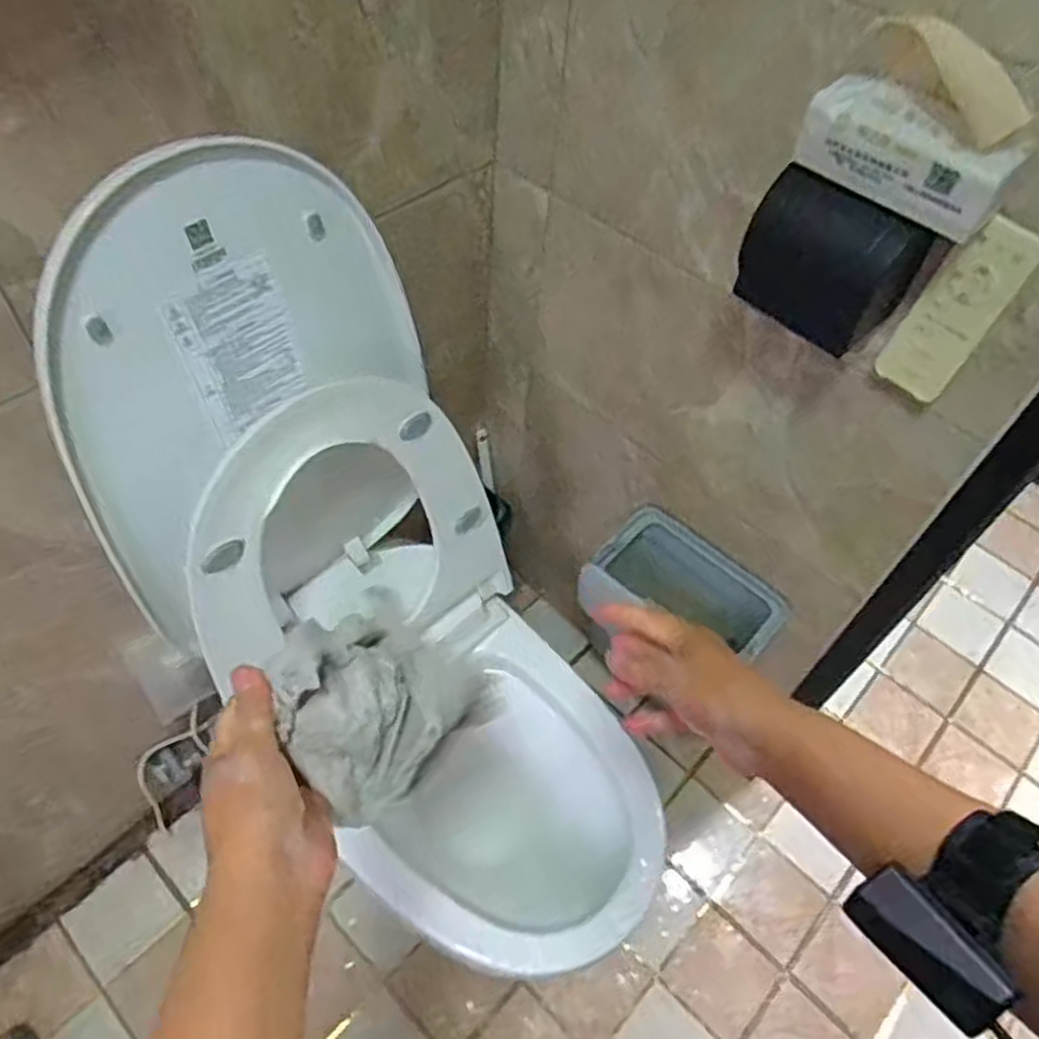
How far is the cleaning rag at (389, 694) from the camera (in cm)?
47.6
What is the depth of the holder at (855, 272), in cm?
69.4
